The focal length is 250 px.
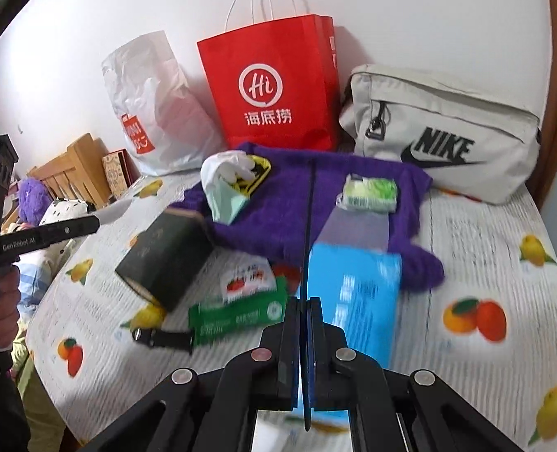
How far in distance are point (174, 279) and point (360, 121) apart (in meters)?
0.374

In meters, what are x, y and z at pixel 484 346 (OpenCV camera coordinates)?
(0.205, 0.120, 0.170)

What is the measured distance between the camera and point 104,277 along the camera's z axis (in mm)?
357

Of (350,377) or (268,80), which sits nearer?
(350,377)

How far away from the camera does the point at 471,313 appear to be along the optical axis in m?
0.200

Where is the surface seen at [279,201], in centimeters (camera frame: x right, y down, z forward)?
(0.1, -3.7, 39.2)

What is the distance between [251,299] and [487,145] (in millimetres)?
397

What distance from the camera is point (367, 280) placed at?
7.84 inches

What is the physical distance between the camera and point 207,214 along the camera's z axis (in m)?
0.396

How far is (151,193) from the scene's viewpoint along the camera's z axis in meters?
0.518

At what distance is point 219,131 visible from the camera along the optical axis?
1.750 feet

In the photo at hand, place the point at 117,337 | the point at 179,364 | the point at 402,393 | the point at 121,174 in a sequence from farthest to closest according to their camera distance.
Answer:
the point at 121,174 > the point at 117,337 > the point at 179,364 > the point at 402,393

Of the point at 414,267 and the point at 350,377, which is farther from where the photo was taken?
the point at 414,267

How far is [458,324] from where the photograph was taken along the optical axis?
0.648ft

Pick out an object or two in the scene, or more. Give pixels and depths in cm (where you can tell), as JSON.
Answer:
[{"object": "glossy blue rectangular pack", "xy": [355, 296], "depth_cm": 19.1}, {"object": "dark green box", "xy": [166, 256], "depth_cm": 27.3}, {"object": "green wipes packet", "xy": [236, 313], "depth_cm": 26.5}, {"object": "thin black watch strap", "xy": [309, 223]}, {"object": "beige Nike pouch", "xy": [441, 133], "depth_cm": 29.9}]

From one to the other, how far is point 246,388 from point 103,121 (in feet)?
3.521

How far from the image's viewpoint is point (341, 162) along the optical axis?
0.404 m

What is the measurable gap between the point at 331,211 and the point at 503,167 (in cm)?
28.9
